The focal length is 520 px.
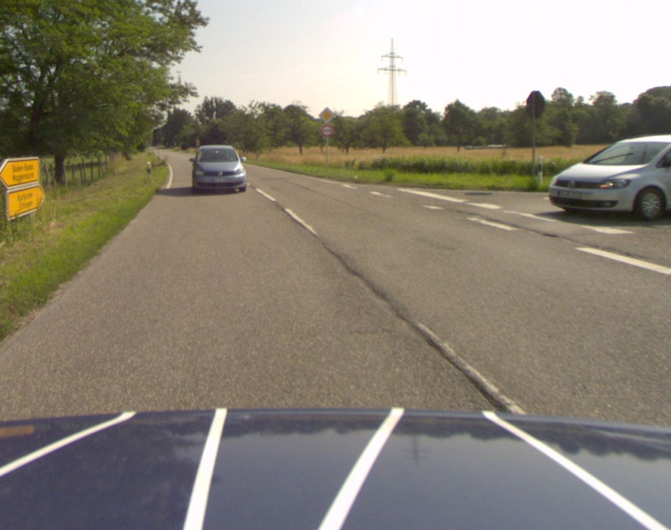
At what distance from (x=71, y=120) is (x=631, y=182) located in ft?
69.8

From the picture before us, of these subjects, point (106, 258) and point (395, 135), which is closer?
point (106, 258)

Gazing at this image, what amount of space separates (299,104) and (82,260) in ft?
225

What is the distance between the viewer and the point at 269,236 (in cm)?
951

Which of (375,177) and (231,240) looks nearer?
(231,240)

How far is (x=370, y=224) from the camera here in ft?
35.8

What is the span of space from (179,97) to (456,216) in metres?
24.3

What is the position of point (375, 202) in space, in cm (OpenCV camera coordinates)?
(97, -169, 1456)

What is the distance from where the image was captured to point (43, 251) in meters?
7.93

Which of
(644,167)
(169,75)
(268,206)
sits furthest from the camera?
(169,75)

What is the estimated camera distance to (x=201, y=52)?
31244mm

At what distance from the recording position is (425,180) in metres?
19.7

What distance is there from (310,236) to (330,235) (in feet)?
1.31

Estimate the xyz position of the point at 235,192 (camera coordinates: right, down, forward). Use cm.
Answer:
(-356, -245, 1794)

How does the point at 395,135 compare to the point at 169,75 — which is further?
the point at 395,135

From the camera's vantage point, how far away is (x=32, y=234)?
352 inches

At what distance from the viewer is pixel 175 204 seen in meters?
14.2

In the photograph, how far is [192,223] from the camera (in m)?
10.9

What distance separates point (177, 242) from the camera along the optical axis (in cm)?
881

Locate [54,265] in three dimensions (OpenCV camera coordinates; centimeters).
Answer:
(-384, 9, 668)

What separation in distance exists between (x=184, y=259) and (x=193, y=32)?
1041 inches

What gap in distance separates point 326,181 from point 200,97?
13.6 m

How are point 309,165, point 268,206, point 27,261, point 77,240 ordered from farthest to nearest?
point 309,165 → point 268,206 → point 77,240 → point 27,261
